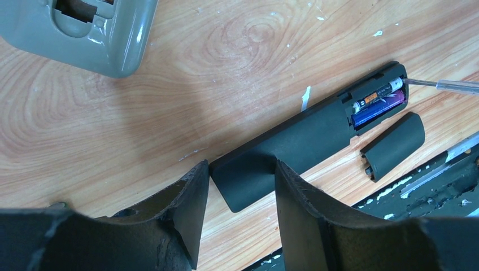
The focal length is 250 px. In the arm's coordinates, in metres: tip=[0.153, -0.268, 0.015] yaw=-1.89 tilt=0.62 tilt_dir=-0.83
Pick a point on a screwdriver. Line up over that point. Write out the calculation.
Screwdriver: pixel (461, 87)
Where the gripper would land: (241, 166)
Error right in the image ≈ 0.133 m
Error up in the image ≈ 0.047 m
Image right, in the arm's axes = (cos(yaw), sin(yaw)) = (cos(-1.89), sin(-1.89)) = (-0.314, -0.949)
Image up, in the arm's axes = (-sin(yaw), cos(yaw)) = (0.949, -0.314)
Move = error right · image right + error up · image up = 0.133 · (-0.314, -0.949) + 0.047 · (0.949, -0.314) = (0.003, -0.141) m
Target = tip + move = (0.153, -0.268) + (0.003, -0.141) = (0.156, -0.409) m
Length of the move = √(0.003² + (-0.141)²) = 0.141 m
Lined up before moving (within 0.02 m)? 0.141 ≥ 0.02, so no
